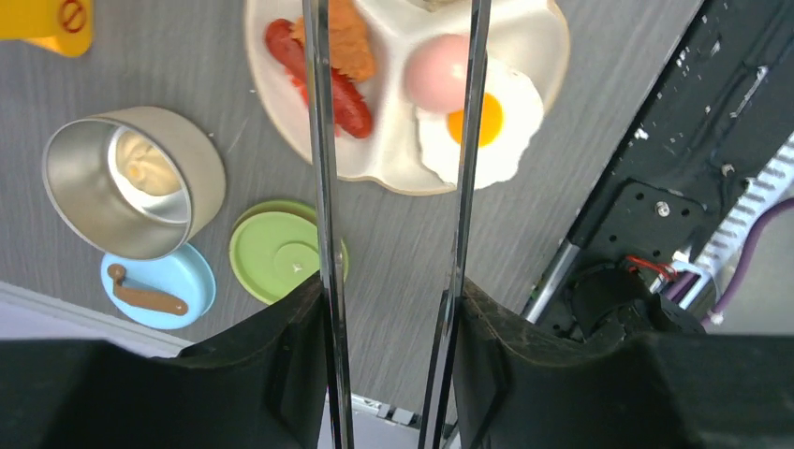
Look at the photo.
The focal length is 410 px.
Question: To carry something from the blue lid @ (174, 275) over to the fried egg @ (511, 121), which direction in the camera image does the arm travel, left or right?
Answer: right

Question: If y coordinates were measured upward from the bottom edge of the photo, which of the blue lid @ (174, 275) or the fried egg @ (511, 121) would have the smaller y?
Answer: the blue lid

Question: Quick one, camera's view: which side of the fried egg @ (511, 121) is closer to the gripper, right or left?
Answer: left

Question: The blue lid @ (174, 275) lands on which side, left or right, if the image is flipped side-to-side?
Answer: right

